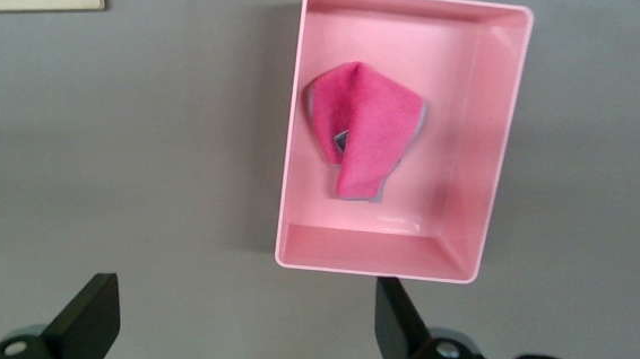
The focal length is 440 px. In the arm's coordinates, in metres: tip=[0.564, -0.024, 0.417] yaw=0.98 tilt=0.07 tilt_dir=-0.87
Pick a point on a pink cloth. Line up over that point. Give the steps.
Pink cloth: at (366, 116)
Where the gripper would land: (275, 114)
Error right in the picture ≈ 0.113 m
Error up in the picture ≈ 0.001 m
Picture right, in the arm's axes = (cos(yaw), sin(yaw)) = (cos(0.98), sin(0.98)) = (0.557, 0.830)
Picture up, in the arm's axes = (-sin(yaw), cos(yaw)) = (-0.830, 0.557)
Move = error right × picture right + error up × picture up = 0.113 × (0.557, 0.830) + 0.001 × (-0.830, 0.557) = (0.062, 0.094) m
Target = tip + move = (0.564, -0.024) + (0.062, 0.094) = (0.626, 0.070) m
Length of the move = √(0.062² + 0.094²) = 0.113 m
Lined up before moving (within 0.02 m)? 0.113 ≥ 0.02, so no
